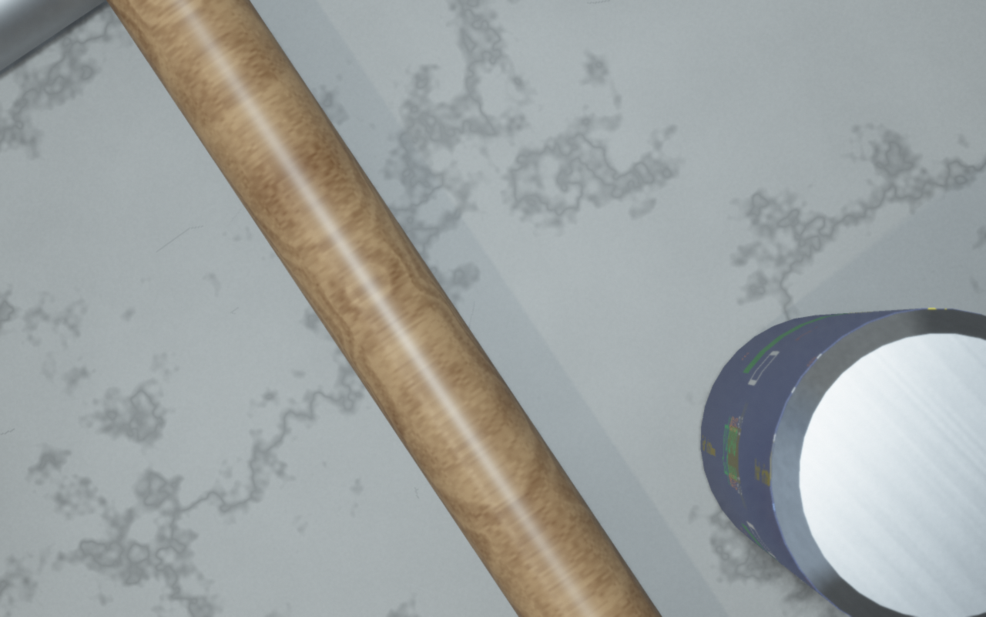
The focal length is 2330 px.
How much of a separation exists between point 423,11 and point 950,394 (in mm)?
178

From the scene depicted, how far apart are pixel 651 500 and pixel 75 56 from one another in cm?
15.7

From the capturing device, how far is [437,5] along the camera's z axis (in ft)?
1.65

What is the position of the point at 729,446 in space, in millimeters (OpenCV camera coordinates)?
(44, 26, 435)

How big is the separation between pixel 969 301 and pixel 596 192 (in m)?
0.08

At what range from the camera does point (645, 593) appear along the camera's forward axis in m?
0.49

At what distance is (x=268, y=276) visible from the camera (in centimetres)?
50.1

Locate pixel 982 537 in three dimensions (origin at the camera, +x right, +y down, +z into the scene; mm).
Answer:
(77, 36, 367)

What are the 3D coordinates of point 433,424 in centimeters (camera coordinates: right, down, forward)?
(-1.2, 2.4, 47.6)

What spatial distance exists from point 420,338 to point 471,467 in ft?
0.09

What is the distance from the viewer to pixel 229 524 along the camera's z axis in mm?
501

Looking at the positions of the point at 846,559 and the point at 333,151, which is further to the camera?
the point at 333,151

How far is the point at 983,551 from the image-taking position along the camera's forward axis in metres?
0.37

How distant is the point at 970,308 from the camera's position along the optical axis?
501 millimetres

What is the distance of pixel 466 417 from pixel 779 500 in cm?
11.7

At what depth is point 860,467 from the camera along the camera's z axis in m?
0.37

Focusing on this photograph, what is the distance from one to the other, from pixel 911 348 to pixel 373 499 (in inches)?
6.52

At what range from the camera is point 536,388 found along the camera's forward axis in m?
0.50

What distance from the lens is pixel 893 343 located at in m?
0.37

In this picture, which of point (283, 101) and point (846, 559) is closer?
point (846, 559)
